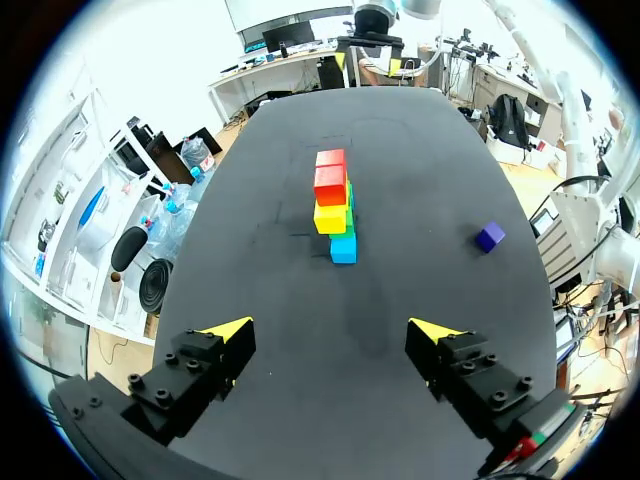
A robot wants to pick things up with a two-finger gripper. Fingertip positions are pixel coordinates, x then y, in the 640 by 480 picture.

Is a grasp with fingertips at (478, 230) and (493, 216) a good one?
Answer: No

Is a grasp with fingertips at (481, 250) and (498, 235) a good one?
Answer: Yes

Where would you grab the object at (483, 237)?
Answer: [[466, 228], [507, 251]]

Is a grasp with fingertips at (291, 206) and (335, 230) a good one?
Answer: No

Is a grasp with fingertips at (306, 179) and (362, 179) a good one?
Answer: Yes

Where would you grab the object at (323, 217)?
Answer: [[311, 193], [356, 191]]

